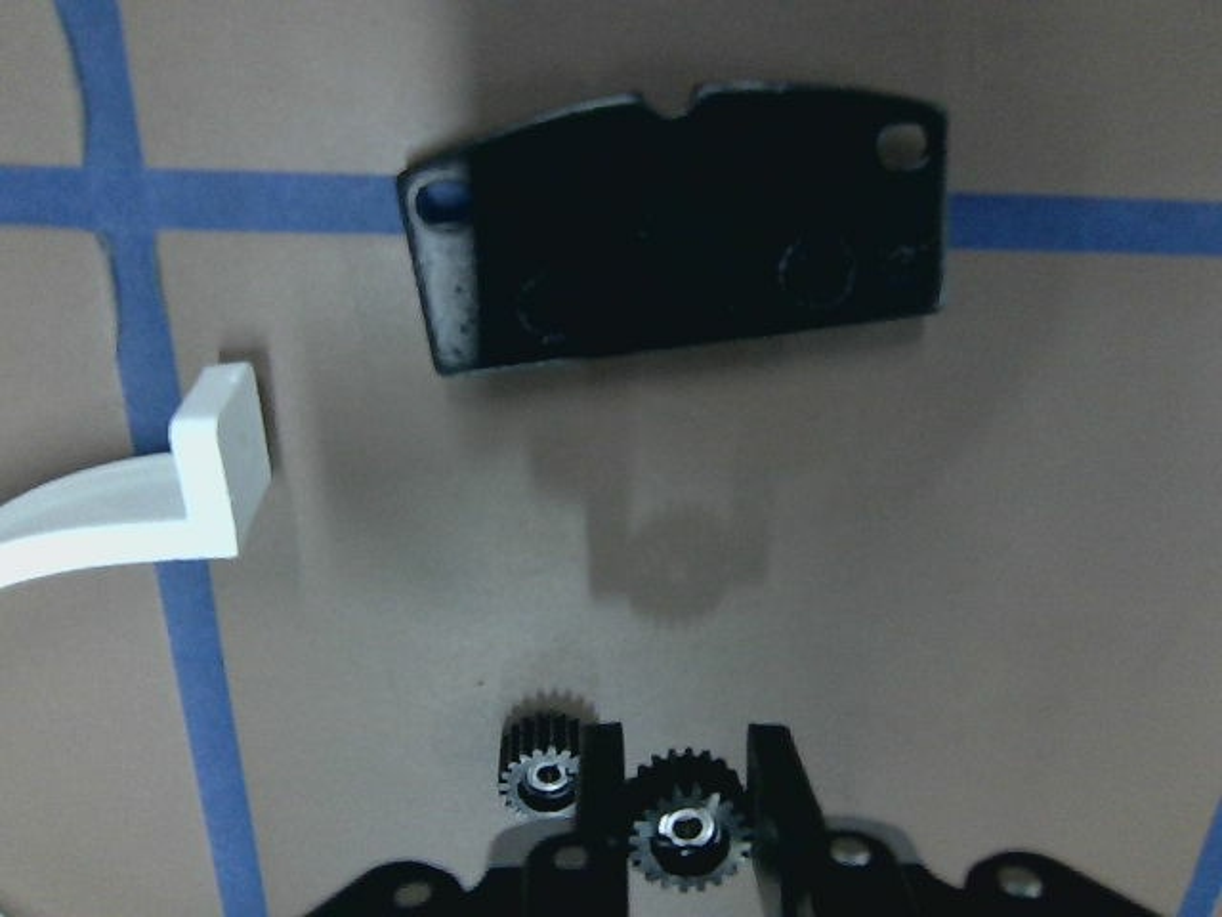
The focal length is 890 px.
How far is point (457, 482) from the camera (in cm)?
17.1
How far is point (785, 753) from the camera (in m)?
0.144
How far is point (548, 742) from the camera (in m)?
0.188
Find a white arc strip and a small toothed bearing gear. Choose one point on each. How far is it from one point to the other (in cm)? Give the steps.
White arc strip: pixel (136, 507), depth ≈ 14.6 cm
Small toothed bearing gear: pixel (686, 833), depth ≈ 15.1 cm
Offset across the image ≈ 10.7 cm
Depth offset = 15.1 − 14.6 = 0.5 cm
Total distance = √(offset across the image² + depth offset²) = √(10.7² + 0.5²) = 10.7 cm
